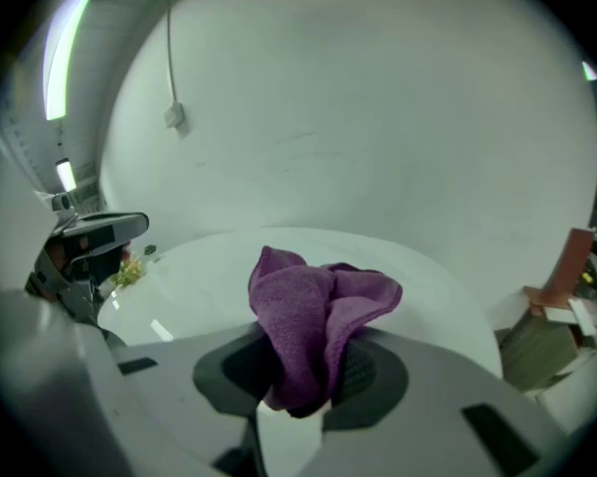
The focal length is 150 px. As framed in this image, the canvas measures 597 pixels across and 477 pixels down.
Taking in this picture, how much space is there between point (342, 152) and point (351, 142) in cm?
3.5

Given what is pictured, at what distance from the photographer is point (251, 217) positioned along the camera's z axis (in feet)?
1.875

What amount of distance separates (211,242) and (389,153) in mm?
697

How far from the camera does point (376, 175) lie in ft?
1.170

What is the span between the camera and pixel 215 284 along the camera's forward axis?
316 millimetres

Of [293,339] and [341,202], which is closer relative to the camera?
[293,339]

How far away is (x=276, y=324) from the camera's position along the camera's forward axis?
76 mm

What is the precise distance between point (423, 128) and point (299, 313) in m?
0.476

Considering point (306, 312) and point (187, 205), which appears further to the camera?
point (187, 205)

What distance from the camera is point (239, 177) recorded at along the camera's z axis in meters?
0.507

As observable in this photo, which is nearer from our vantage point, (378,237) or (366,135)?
(366,135)

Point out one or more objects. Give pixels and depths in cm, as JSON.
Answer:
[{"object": "cloth", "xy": [319, 315], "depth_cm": 8.0}]

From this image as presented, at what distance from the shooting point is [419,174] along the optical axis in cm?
31.1

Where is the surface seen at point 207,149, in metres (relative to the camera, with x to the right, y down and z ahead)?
(-0.356, -0.347, 0.493)

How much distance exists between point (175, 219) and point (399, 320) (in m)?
1.124

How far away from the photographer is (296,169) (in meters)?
0.428

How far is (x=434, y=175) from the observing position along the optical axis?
29.5 centimetres

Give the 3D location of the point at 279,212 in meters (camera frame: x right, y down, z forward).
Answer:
(-0.068, -0.092, 0.517)
